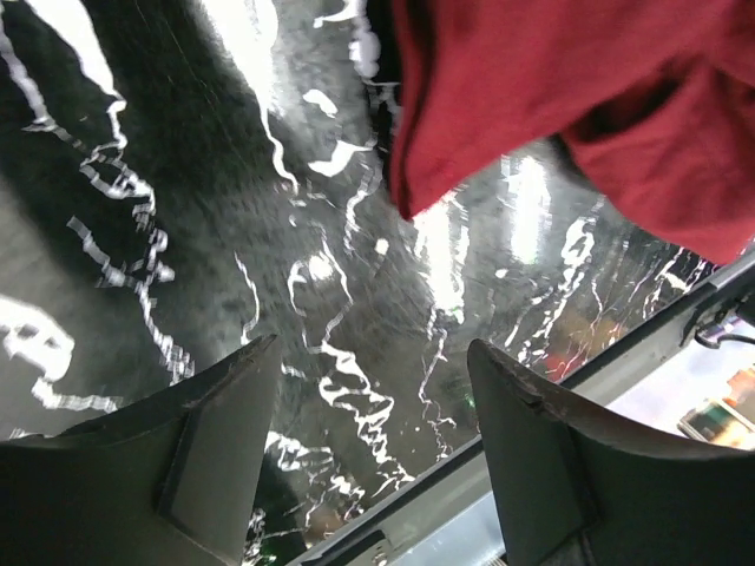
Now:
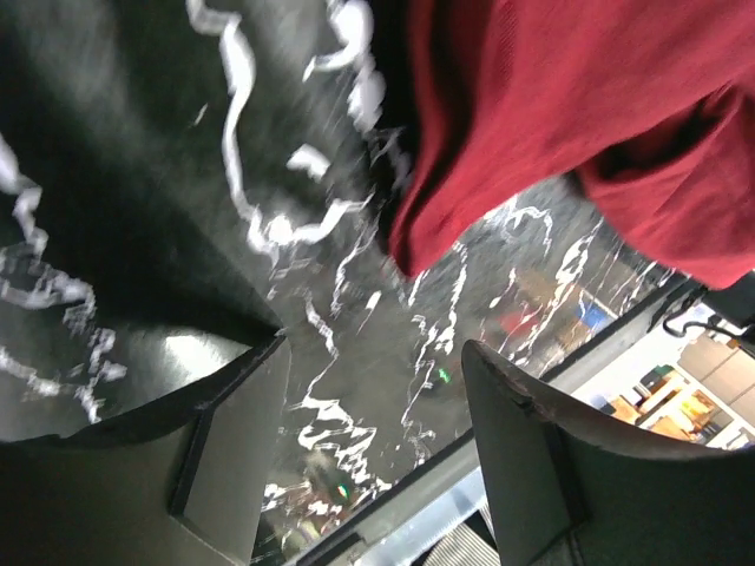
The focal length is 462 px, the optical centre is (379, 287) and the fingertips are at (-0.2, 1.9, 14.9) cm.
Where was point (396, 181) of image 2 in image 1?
[395, 129]
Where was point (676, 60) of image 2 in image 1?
[635, 23]
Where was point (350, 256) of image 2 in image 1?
[359, 198]
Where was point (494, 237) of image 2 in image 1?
[492, 200]
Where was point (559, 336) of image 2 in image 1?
[577, 331]
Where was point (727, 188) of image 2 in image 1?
[711, 158]
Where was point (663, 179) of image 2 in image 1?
[645, 143]
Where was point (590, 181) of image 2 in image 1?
[575, 145]
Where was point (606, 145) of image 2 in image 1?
[584, 109]
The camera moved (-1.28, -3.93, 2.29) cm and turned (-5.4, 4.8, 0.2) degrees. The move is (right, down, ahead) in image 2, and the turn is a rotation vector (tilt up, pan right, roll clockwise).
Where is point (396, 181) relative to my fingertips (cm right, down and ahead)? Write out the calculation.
In image 1: (395, 129)
Lens distortion: small
Corrected for the turn = (395, 129) rotated by (5.4, -4.8, -0.2) degrees = (355, 78)
Disparity in y = 78 - 181 = -103 px
Pixels from centre = 78 - 287 = -209 px
Depth = (focal length * move down - pixels from centre * move ahead) / disparity = (462 * (-3.93) - (-209) * 2.29) / (-103) = (-1815.66 - (-478.61)) / (-103) = -1337.05 / (-103) = 13.0 cm
Right of the camera = (x - centre x) * depth / focal length = (396 - 379) * 13.0 / 462 = 0.5 cm
Down from the camera = (y - centre y) * depth / focal length = (181 - 287) * 13.0 / 462 = -3.0 cm
Offset = (right, down, depth) - fingertips = (0.5, -3.0, 13.0) - (-0.2, 1.9, 14.9) = (0.7, -4.9, -1.9) cm
Is that point where the fingertips would close? no
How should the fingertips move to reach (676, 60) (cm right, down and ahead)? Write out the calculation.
In image 1: (635, 23)
Lens distortion: small
Corrected for the turn = (635, 23) rotated by (5.4, -4.8, -0.2) degrees = (599, -26)
Disparity in y = -26 - 60 = -86 px
Pixels from centre = -26 - 287 = -313 px
Depth = (focal length * move down - pixels from centre * move ahead) / disparity = (462 * (-3.93) - (-313) * 2.29) / (-86) = (-1815.66 - (-716.77)) / (-86) = -1098.89 / (-86) = 12.8 cm
Right of the camera ~ 8.4 cm
Down from the camera ~ -6.4 cm
Offset = (right, down, depth) - fingertips = (8.4, -6.4, 12.8) - (-0.2, 1.9, 14.9) = (8.6, -8.3, -2.1) cm
Is that point where the fingertips would close? no
